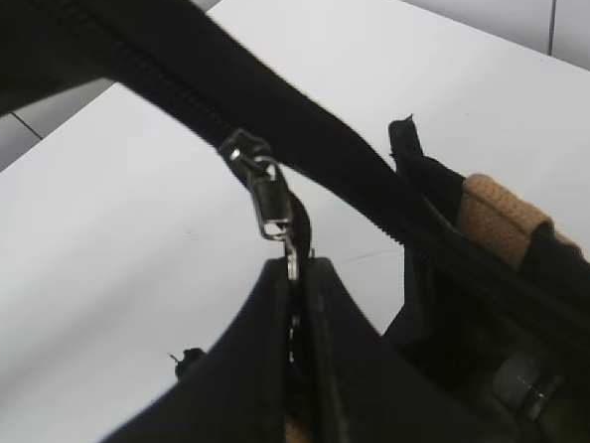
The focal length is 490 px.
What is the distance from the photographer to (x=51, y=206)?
49.2 cm

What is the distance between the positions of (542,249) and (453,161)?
235mm

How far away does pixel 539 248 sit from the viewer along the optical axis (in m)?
0.14

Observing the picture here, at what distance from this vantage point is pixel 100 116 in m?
0.54

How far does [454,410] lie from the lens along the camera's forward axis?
2.51 inches

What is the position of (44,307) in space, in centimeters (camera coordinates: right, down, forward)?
(-21.6, 7.4, 43.1)

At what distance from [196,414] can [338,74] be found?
16.72 inches

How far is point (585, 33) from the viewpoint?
0.35 m

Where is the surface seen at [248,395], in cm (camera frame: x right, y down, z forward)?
(-0.6, 2.4, 6.8)

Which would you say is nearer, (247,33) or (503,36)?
(503,36)

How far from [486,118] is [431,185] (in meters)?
0.24

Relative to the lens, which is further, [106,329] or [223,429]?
[106,329]

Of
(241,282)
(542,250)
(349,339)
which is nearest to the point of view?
(349,339)

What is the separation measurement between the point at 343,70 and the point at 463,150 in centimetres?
15.3

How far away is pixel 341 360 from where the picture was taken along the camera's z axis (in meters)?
0.08

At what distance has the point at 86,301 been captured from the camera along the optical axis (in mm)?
417

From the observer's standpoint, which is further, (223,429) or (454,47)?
(454,47)

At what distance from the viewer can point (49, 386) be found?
0.39 meters

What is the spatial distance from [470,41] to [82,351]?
15.77 inches

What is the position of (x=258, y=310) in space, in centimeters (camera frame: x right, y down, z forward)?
(-0.7, 1.7, 9.3)

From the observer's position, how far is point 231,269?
383mm

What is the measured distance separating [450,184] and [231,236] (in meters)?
0.27

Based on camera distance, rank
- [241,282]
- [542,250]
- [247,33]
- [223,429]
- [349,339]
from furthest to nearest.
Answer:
[247,33] → [241,282] → [542,250] → [349,339] → [223,429]
